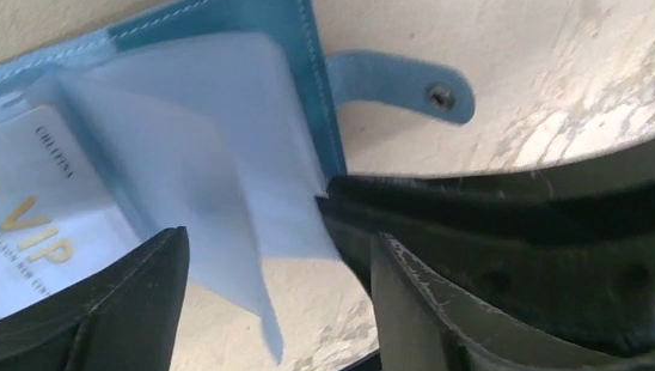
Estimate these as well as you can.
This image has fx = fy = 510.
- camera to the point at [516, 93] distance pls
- Approximately 256 millimeters.
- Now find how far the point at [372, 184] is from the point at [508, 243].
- Close to 55 millimeters.
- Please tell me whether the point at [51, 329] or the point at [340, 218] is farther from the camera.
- My answer is the point at [340, 218].
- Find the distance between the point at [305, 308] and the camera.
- 265 millimeters, roughly.
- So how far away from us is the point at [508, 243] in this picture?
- The camera is 133 millimeters from the point at [508, 243].
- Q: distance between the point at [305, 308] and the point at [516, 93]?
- approx 151 millimeters
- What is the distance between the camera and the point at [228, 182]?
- Roughly 160 millimeters from the viewpoint.
